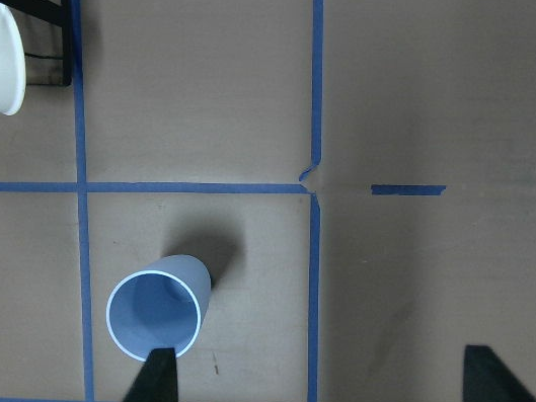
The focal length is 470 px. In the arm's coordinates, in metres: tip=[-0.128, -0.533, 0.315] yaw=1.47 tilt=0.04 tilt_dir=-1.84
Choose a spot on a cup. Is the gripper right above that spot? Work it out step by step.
Cup: pixel (156, 308)
Going straight down, the gripper lands at: (311, 208)
Error right in the picture ~ -0.153 m
Error up in the picture ~ -0.093 m
Picture right, in the arm's axes = (cos(yaw), sin(yaw)) = (cos(1.47), sin(1.47)) = (0.101, 0.995)
Picture up, in the arm's axes = (-sin(yaw), cos(yaw)) = (-0.995, 0.101)
Move = error right * picture right + error up * picture up = -0.153 * (0.101, 0.995) + (-0.093) * (-0.995, 0.101) = (0.077, -0.162) m
New position = tip + move = (-0.128, -0.533) + (0.077, -0.162) = (-0.051, -0.695) m
Distance to move = sqrt(0.077**2 + (-0.162)**2) = 0.179 m
Lined up (within 0.02 m)? 0.179 >= 0.02, so no
